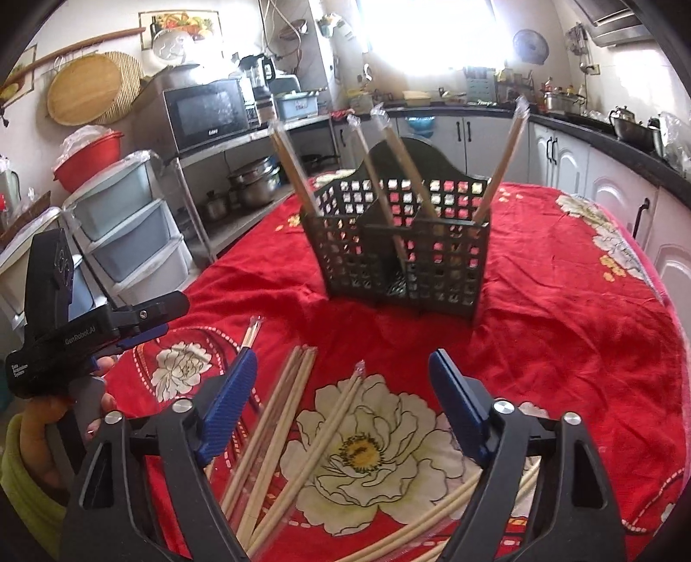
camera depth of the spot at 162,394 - 9.1 inches
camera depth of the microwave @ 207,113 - 30.0 inches
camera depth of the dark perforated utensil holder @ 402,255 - 9.2 inches
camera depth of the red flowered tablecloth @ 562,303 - 7.9 inches
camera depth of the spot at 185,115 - 26.7 inches
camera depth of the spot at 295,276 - 13.6 inches
